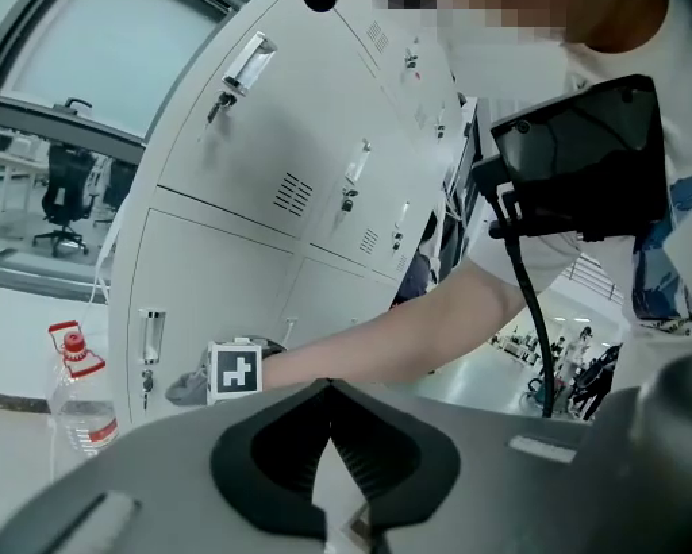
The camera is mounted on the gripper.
the point at <223, 269> distance to camera (mm) = 293
dist the point at <223, 269> to the point at <258, 250> (mm) = 67
the point at <206, 339> depth value (mm) = 306
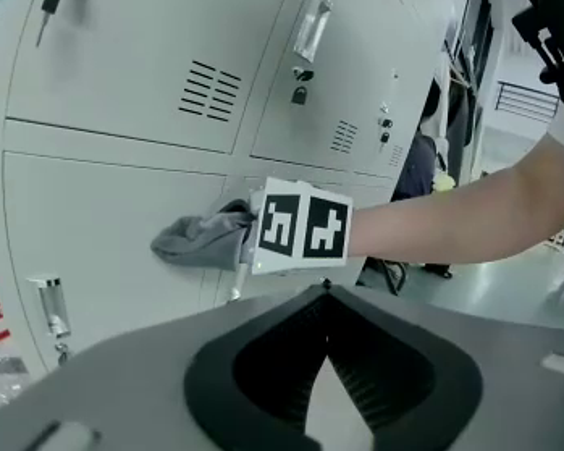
the point at <330, 199> distance to camera (mm) = 212
dist the point at <501, 134> to the point at <122, 240> (mm) = 6217
the point at <122, 240> depth value (mm) = 283
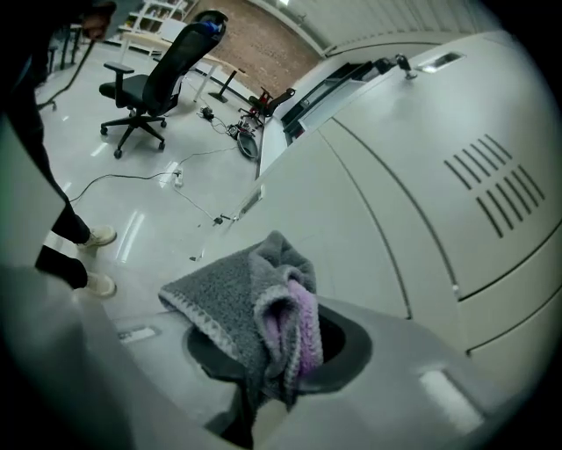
the point at <375, 150> distance to camera (mm) = 95
dist the point at <375, 150> to the point at <356, 247> (mm) = 88
the point at <289, 215> depth value (mm) = 156
